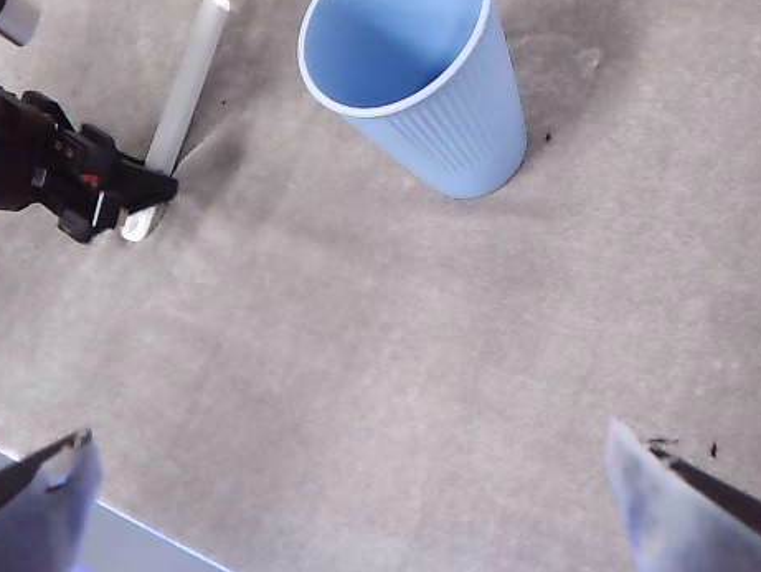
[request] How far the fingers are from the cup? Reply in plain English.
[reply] The separation between the fingertips and the cup measures 27 cm.
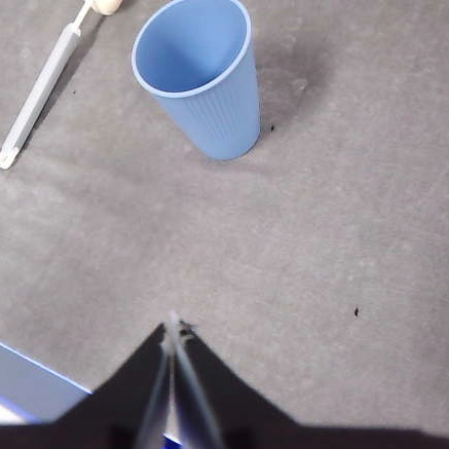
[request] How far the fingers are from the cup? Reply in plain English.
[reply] The separation between the fingertips and the cup measures 28 cm.
